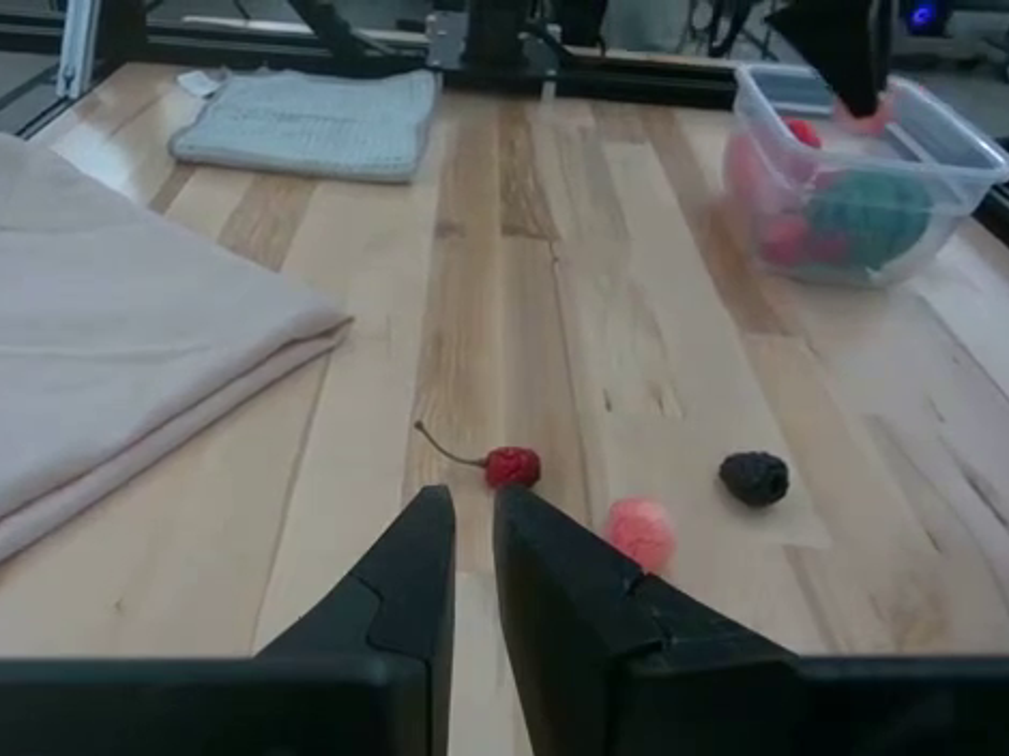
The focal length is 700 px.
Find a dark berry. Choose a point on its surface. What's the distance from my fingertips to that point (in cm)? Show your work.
Where the fingertips would meet: at (475, 509), depth ≈ 10.9 cm
Dark berry: at (754, 473), depth ≈ 28.2 cm
Forward = object depth - fingertip depth = 28.2 - 10.9 = 17.3 cm
Right of the fingertips ≈ 13.1 cm
Down from the fingertips ≈ 1.5 cm
Straight-line distance = √(forward² + right² + down²) = √(17.3² + 13.1² + 1.5²) = 21.8 cm
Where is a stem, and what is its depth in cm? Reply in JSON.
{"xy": [419, 428], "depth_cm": 31.2}
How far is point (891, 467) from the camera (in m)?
0.310
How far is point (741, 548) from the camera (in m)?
0.271
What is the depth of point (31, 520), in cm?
25.3
